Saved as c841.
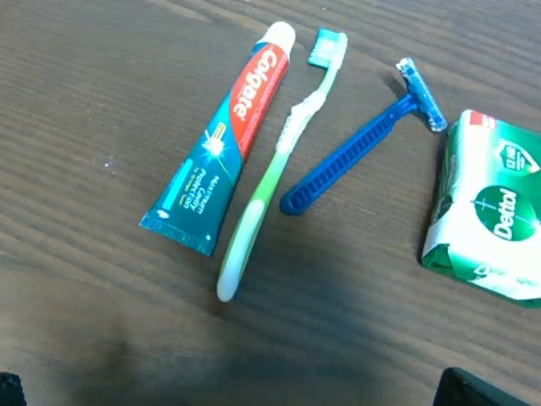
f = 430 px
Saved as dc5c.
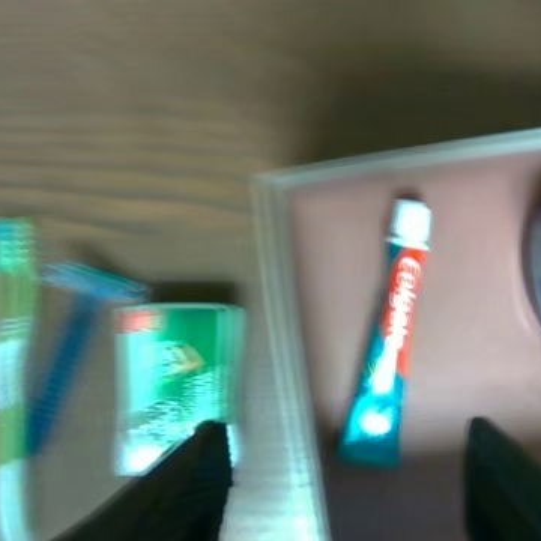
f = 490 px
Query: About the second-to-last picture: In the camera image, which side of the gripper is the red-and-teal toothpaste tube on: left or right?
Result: left
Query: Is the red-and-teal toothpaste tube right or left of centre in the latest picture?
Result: right
